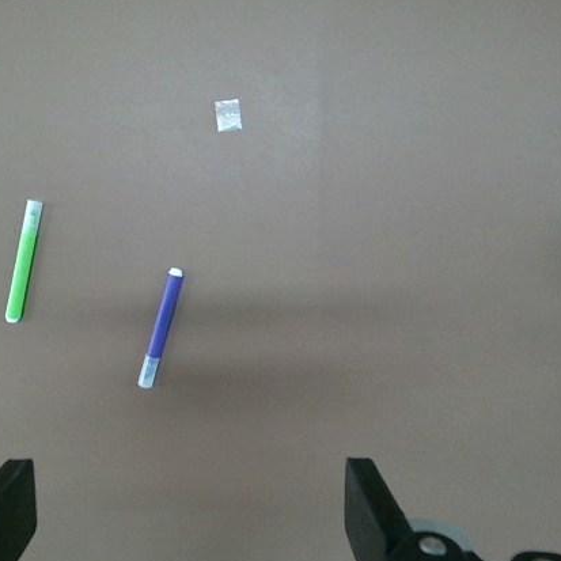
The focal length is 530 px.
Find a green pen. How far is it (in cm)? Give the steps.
Location: (34, 205)
Edges: (12, 323), (35, 201)
Span in the image = √((35 - 12)² + (323 - 201)²) = 124 px
Physical span ≈ 13.1 cm
Distance from the camera = focal length × physical span / span in the image = 530 × 13.1 / 124 = 56.0 cm
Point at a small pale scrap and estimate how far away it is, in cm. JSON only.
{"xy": [227, 110], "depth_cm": 52.5}
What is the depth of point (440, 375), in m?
0.55
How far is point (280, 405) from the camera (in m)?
0.56
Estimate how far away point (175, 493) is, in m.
0.58
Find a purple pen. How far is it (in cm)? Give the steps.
Location: (175, 276)
Edges: (144, 388), (178, 267)
Span in the image = √((178 - 144)² + (388 - 267)²) = 126 px
Physical span ≈ 13.6 cm
Distance from the camera = focal length × physical span / span in the image = 530 × 13.6 / 126 = 57.2 cm
